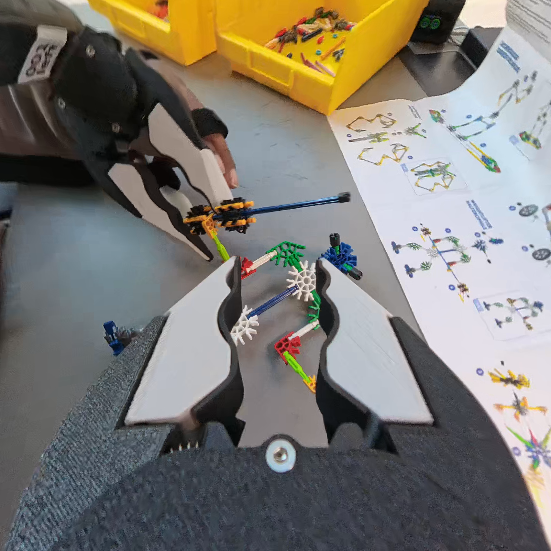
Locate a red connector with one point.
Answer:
[246, 266]

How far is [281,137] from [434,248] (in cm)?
24.6

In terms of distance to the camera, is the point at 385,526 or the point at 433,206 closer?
the point at 385,526

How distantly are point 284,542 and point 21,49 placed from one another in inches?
9.68

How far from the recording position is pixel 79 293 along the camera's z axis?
261 millimetres

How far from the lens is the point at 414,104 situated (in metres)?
0.407

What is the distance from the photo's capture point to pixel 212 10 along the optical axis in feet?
1.243

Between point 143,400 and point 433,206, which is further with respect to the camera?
point 433,206

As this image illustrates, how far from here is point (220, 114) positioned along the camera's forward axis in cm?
39.2

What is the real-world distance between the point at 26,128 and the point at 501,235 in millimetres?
520

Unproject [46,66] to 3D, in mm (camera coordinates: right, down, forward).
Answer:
(-151, -137, 183)

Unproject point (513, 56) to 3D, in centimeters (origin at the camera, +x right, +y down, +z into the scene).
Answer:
(29.7, -27.2, 33.5)

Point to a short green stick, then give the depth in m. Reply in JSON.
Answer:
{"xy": [220, 247], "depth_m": 0.219}

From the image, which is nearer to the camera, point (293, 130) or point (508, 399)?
point (508, 399)

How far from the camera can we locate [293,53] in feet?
1.521

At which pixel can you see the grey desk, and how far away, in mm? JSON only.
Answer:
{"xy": [87, 247], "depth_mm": 286}

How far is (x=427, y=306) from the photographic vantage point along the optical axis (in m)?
0.257

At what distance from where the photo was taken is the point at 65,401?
0.709 ft

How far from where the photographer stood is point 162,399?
0.214 feet

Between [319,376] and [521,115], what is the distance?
1.458 feet

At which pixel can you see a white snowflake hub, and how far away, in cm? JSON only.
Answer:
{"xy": [301, 279], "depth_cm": 25.4}
